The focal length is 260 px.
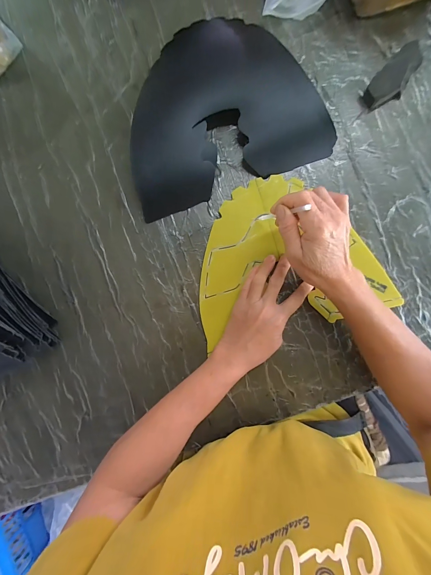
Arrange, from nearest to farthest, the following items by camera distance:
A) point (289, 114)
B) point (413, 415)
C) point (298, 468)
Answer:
point (298, 468)
point (413, 415)
point (289, 114)

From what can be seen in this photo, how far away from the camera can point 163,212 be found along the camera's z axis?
0.372 m

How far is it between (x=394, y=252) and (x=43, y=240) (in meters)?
0.503

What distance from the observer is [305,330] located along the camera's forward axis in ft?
1.198

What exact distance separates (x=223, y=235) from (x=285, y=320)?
0.478ft

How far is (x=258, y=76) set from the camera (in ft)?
1.098

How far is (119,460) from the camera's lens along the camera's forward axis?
0.948ft

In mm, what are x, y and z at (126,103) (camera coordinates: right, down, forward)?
(-128, -263, 368)

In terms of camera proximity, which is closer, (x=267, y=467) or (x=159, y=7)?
(x=267, y=467)

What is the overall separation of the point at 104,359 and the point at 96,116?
14.01 inches

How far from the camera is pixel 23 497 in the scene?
1.283ft

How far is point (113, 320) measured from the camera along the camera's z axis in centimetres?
38.2

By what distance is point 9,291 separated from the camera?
0.343 meters

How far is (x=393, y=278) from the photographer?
0.352 m

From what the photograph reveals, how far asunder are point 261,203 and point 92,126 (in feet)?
0.881

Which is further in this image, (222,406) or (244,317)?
(222,406)

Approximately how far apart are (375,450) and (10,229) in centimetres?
78.5

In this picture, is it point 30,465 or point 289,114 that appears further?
point 30,465

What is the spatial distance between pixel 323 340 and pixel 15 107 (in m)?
0.561

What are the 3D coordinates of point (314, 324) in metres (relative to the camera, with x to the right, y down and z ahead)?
(0.140, 0.052, 0.363)

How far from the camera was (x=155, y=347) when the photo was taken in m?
0.379

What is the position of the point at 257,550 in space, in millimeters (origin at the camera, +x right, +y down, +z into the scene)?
(31, 192, 187)

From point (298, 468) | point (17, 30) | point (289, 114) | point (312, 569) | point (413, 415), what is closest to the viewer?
point (312, 569)
